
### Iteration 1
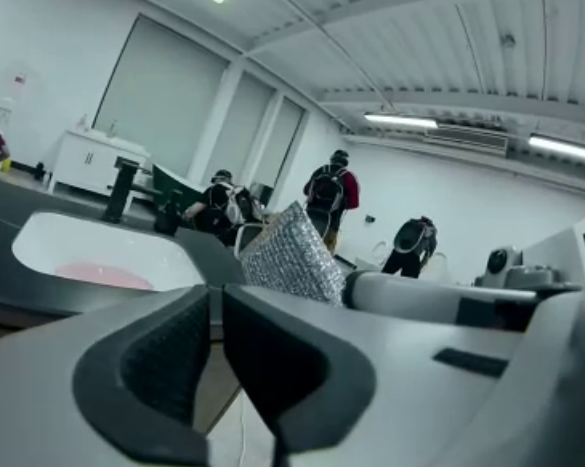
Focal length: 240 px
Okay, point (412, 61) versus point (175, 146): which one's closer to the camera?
point (412, 61)
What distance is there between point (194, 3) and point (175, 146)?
about 1.97 metres

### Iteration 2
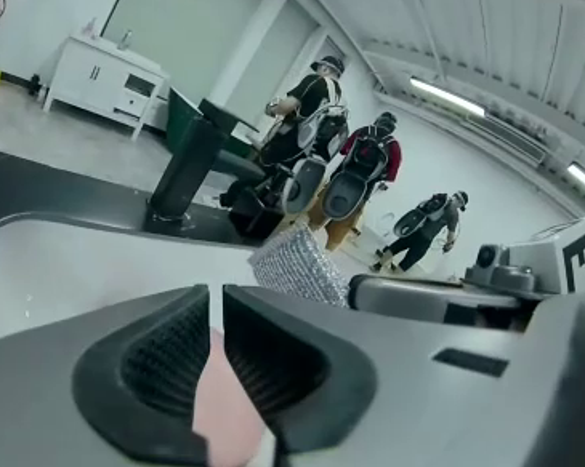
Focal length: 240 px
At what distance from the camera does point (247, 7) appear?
about 2.07 metres
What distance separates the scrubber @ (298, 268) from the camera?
about 0.16 metres
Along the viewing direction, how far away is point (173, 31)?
about 1.78 metres
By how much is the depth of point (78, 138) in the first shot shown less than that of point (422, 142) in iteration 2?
2.46 metres
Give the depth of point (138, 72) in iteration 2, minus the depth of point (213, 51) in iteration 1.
-1.18 metres

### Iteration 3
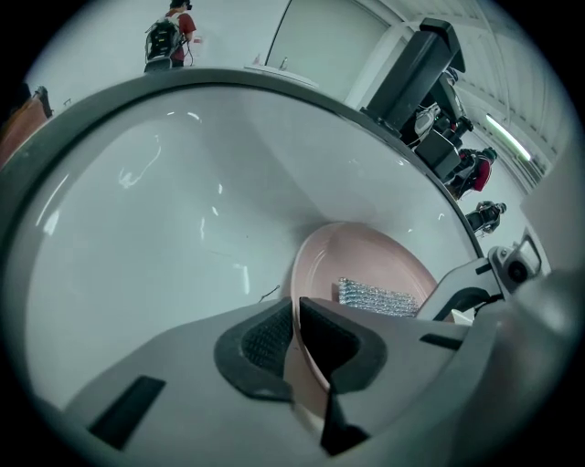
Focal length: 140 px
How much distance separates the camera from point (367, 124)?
about 0.11 metres
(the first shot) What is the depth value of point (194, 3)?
about 1.92 metres
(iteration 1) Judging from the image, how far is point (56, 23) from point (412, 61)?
about 4.17 metres
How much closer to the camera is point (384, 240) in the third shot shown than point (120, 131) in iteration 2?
1.64 metres
